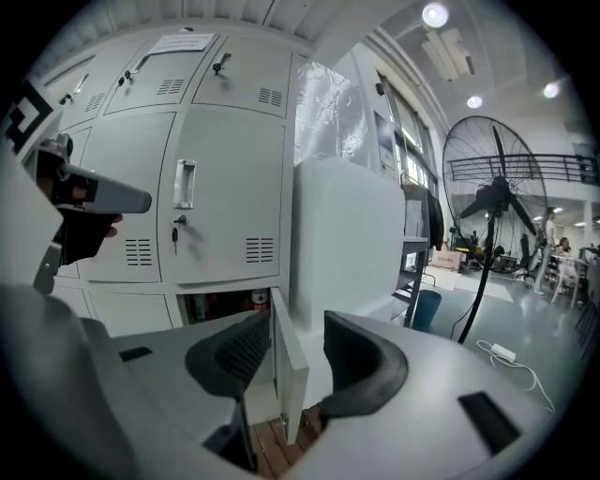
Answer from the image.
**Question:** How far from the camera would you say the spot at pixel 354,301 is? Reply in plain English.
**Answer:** The spot at pixel 354,301 appears at a camera distance of 44.0 cm.

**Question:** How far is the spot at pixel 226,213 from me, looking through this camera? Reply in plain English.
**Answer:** The camera sees the spot at pixel 226,213 at a depth of 28.9 cm.

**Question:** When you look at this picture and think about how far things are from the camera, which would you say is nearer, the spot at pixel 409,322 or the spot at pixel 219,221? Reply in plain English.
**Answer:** The nearer to the camera, of the spot at pixel 409,322 and the spot at pixel 219,221, is the spot at pixel 219,221.

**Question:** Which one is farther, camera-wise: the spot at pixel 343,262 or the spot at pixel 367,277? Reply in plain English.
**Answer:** Of the spot at pixel 343,262 and the spot at pixel 367,277, the one with the larger depth is the spot at pixel 367,277.

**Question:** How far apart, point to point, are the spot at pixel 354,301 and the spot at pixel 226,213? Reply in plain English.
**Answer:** Straight-line distance, the spot at pixel 354,301 to the spot at pixel 226,213: 46.5 cm.

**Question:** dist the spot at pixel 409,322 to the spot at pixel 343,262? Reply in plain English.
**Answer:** In the real scene, the spot at pixel 409,322 and the spot at pixel 343,262 are separated by 131.8 cm, point to point.

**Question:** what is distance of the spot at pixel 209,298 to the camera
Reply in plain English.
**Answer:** Along the camera's viewing axis, the spot at pixel 209,298 is 50.4 cm out.

